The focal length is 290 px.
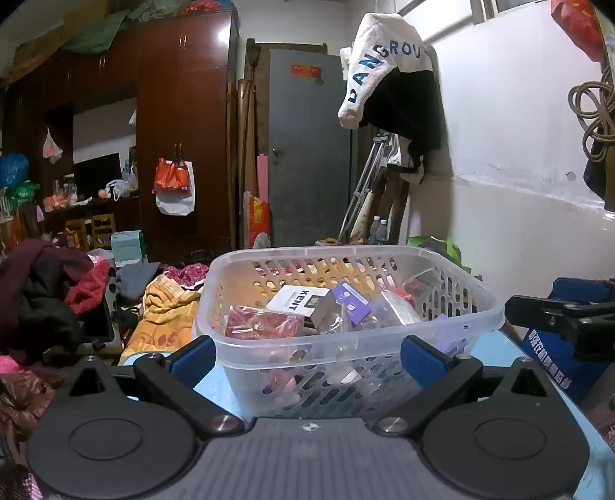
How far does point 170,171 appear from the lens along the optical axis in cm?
189.1

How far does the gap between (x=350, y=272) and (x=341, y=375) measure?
17.2cm

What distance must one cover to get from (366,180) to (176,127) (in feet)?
4.847

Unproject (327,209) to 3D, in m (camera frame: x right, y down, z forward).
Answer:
(0.178, -0.588, 2.565)

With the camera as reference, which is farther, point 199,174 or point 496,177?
point 199,174

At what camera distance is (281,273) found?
35.1 cm

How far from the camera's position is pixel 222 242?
2.222 meters

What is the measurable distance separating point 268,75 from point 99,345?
7.780ft

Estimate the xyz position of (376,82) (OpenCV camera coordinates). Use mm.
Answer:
(255, -711, 871)

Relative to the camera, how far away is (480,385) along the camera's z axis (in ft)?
0.274

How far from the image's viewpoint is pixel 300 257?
0.350 metres

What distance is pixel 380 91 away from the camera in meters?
0.930

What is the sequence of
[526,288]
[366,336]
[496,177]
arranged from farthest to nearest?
[496,177] > [526,288] > [366,336]

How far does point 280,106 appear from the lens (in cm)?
213.8

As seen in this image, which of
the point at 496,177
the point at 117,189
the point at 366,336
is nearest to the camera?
the point at 366,336

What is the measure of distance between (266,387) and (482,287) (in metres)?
0.237

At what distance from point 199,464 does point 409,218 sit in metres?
1.565

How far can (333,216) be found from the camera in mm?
2593

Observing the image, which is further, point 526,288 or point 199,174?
point 199,174

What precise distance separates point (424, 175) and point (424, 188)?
0.063m

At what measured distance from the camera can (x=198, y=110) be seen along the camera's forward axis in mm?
1797

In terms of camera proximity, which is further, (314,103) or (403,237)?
(314,103)

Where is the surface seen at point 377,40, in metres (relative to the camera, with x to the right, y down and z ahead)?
(0.278, -0.940, 0.842)
